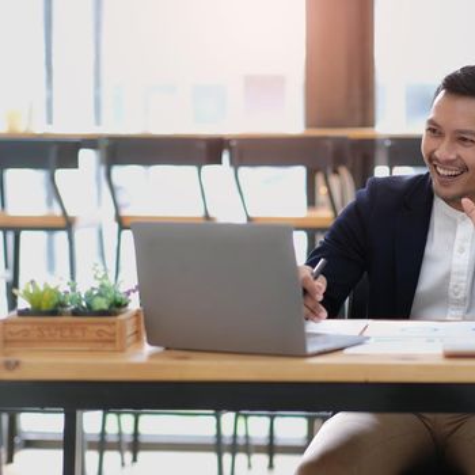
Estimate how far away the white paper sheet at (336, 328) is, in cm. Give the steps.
Endpoints: (306, 325), (366, 326)
Physical size ≈ 9.8 cm
Size in pixels = √((366 - 306)² + (326 - 325)²) = 60 px
Focal length ≈ 2050 px
Distance = focal length × physical size / size in pixels = 2050 × 9.8 / 60 = 334.8 cm
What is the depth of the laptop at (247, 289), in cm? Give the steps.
Endpoints: (147, 338), (366, 338)
Physical size ≈ 29.4 cm
Size in pixels = 366 - 147 = 219 px
Distance = focal length × physical size / size in pixels = 2050 × 29.4 / 219 = 275.2 cm
